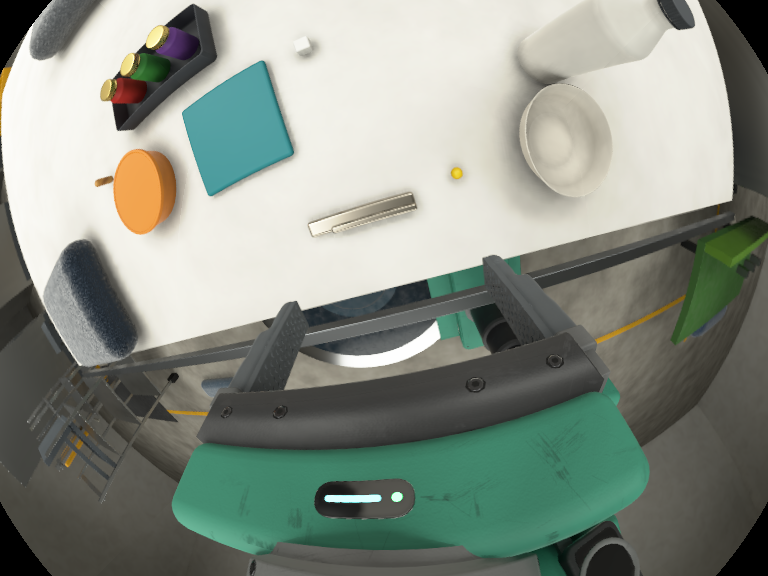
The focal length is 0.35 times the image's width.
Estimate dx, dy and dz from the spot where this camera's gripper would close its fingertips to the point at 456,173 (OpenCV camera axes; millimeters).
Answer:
(106, -176, 211)

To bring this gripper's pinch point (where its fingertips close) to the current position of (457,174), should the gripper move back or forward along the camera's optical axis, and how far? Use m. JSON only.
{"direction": "forward", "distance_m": 0.211}

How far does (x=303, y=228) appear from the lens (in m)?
0.428

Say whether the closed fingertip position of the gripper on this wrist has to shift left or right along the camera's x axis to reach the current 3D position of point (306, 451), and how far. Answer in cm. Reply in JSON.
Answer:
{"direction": "left", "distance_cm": 2.1}

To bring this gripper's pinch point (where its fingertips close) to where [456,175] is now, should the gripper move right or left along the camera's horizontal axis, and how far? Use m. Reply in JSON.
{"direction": "right", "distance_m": 0.106}

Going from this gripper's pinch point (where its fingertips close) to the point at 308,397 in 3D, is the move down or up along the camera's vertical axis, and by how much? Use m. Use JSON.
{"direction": "down", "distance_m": 0.026}

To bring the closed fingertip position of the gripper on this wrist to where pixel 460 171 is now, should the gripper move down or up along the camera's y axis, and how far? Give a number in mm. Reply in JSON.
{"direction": "up", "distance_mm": 179}

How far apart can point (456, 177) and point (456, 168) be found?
1.4cm

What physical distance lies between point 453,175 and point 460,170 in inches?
0.53

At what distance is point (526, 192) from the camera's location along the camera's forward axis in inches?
15.27

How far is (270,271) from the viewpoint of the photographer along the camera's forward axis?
466mm

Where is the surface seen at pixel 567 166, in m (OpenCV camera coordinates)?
(0.319, -0.211, 0.349)

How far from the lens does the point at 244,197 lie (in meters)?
0.399

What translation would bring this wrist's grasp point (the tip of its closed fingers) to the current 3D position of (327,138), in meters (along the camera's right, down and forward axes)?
(-0.091, -0.234, 0.205)

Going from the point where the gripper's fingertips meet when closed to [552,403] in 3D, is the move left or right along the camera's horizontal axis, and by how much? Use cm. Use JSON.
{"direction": "right", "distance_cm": 3.2}

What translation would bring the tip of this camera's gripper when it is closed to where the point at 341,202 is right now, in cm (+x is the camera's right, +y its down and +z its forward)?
(-7.2, -14.1, 25.4)

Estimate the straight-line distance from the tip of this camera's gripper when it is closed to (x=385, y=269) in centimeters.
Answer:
31.1

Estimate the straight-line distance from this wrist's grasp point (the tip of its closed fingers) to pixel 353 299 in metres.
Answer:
1.256

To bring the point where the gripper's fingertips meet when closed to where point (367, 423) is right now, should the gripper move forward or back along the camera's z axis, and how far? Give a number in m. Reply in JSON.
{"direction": "back", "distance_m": 0.099}

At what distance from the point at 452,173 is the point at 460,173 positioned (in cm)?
1.2
